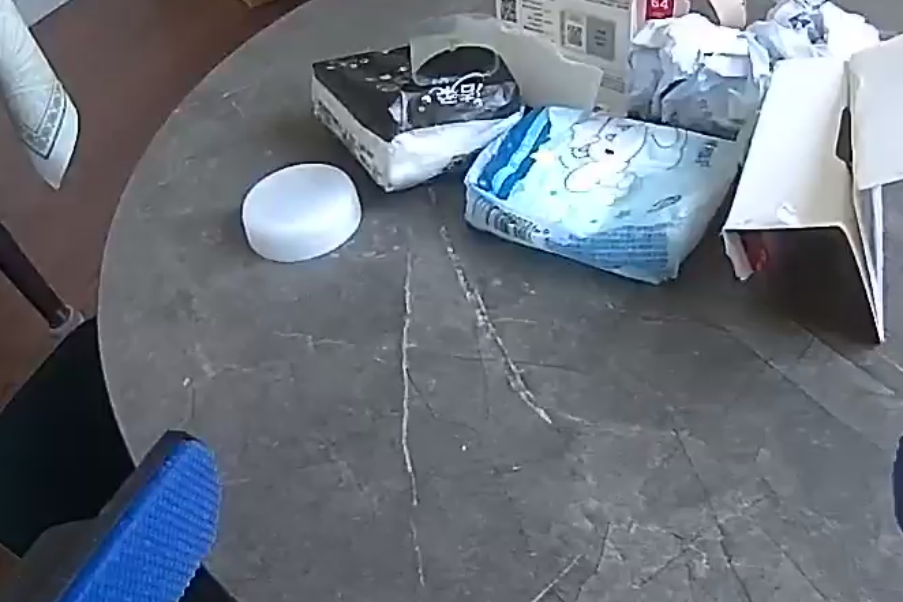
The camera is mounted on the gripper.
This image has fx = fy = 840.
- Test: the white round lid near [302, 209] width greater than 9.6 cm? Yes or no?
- No.
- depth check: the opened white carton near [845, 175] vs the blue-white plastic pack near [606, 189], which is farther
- My answer is the blue-white plastic pack.
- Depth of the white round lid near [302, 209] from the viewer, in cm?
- Its depth is about 26.1 cm.
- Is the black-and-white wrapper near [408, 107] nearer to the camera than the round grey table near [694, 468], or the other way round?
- The round grey table is in front.
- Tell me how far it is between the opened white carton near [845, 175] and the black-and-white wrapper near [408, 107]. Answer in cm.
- approx 13.5 cm
